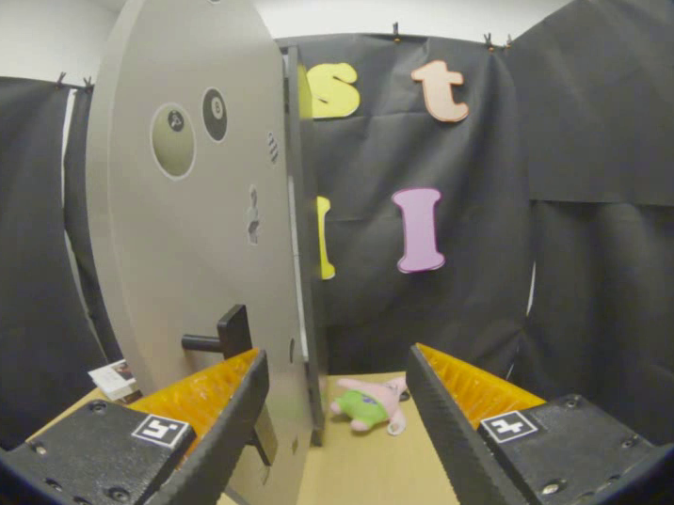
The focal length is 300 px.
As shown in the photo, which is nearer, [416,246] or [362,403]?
[362,403]

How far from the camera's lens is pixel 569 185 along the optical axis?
2.240 ft

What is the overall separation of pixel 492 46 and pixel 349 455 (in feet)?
5.316

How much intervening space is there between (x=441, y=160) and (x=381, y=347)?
785 millimetres

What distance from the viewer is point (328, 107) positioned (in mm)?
916

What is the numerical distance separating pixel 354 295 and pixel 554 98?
1.020m

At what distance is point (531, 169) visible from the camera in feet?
2.805

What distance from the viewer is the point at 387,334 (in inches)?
41.45

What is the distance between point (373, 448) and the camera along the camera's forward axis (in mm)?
602

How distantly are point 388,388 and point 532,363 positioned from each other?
0.641 meters

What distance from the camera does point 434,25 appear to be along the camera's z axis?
81.8 cm

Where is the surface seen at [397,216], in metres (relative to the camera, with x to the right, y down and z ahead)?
(0.199, -0.132, 0.974)

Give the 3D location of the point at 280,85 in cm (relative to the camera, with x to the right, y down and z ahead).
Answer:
(-8.6, -29.2, 39.0)

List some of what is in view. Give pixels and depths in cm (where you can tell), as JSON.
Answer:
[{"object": "small card", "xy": [116, 378], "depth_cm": 64.7}, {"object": "grey shoe cabinet door", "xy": [196, 219]}, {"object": "light wooden floor", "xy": [356, 493]}]

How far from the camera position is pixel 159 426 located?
0.070 meters

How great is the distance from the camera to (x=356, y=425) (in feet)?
2.096

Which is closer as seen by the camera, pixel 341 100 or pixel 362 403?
pixel 362 403
